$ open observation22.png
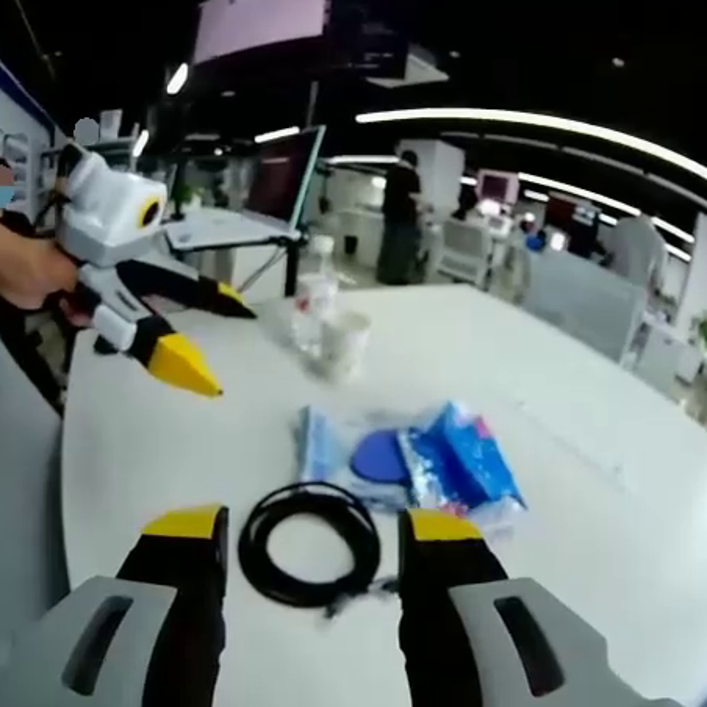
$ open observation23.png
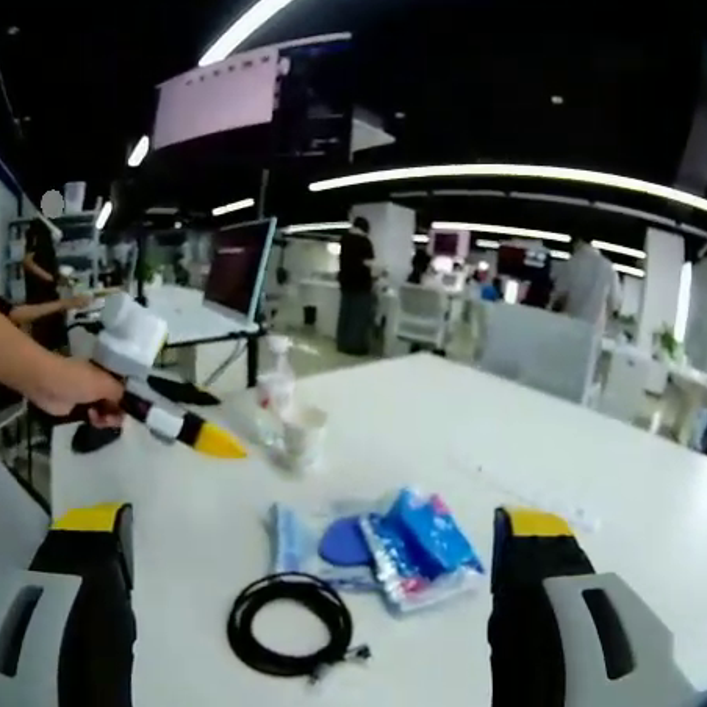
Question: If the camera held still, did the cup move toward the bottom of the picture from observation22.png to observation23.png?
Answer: Yes.

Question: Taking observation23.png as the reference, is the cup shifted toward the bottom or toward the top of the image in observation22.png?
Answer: Toward the top.

